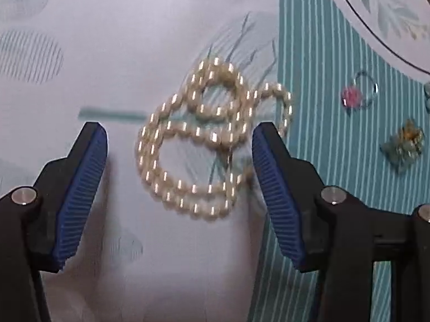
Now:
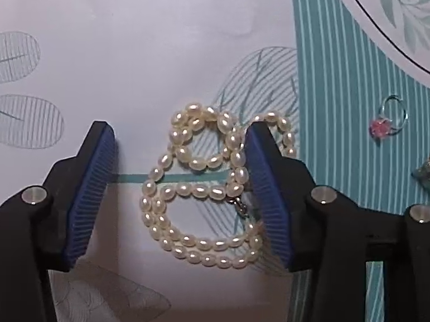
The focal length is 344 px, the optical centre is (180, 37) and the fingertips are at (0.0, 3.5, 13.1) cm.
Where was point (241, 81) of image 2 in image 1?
[227, 38]
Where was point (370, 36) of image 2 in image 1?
[346, 17]
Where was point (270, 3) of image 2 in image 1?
out of view
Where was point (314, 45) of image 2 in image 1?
[295, 17]
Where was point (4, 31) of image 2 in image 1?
out of view
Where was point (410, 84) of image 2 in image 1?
[381, 64]
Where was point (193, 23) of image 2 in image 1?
out of view
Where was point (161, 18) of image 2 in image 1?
out of view
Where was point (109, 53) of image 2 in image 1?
[114, 1]
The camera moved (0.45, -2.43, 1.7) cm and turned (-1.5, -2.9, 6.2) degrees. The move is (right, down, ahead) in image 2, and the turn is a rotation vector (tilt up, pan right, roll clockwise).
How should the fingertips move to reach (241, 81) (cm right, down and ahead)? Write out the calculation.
Match in image 1: (227, 38)
Lens distortion: small
Corrected for the turn = (227, 38) rotated by (1.5, 2.9, -6.2) degrees = (244, 23)
Parallax in y = 23 − 81 = -58 px
Pixels from centre = 23 − 37 = -14 px
Depth = (focal length × move down − pixels from centre × move ahead) ÷ parallax = (344 × (-2.43) − (-14) × 1.7) ÷ (-58) = (-835.92 − (-23.8)) ÷ (-58) = -812.12 ÷ (-58) = 14.0 cm
Right of the camera = (x − centre x) × depth ÷ focal length = (241 − 180) × 14.0 ÷ 344 = 2.5 cm
Down from the camera = (y − centre y) × depth ÷ focal length = (81 − 37) × 14.0 ÷ 344 = 1.8 cm
From the fingertips = (right, down, depth) − fingertips = (2.5, 1.8, 14.0) − (0.0, 3.5, 13.1) = (2.5, -1.7, 0.9) cm
Between the fingers? maybe
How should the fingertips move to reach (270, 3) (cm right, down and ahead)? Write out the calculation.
Match in image 1: out of view, so can't triangulate
Depth by eye ≈ 14.7 cm
Right of the camera ≈ 4.0 cm
Down from the camera ≈ -1.5 cm
From the fingertips = (right, down, depth) − fingertips = (4.0, -1.5, 14.7) − (0.0, 3.5, 13.1) = (4.0, -5.0, 1.6) cm
Between the fingers? no
